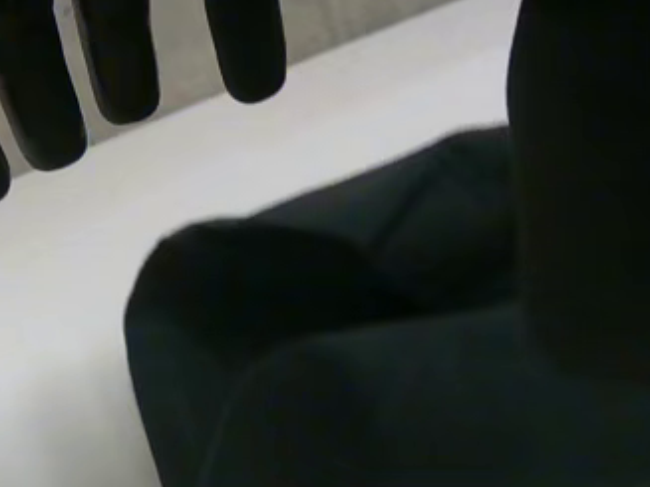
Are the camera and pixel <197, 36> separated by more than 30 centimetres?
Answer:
Yes
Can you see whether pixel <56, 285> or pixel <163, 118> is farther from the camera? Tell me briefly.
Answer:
In this photo, of pixel <56, 285> and pixel <163, 118>, the more distant one is pixel <163, 118>.
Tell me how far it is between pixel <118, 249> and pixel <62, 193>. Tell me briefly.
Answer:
The distance of pixel <118, 249> from pixel <62, 193> is about 13.8 centimetres.
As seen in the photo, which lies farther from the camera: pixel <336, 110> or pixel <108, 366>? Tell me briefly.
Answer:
Of pixel <336, 110> and pixel <108, 366>, the camera is farther from pixel <336, 110>.
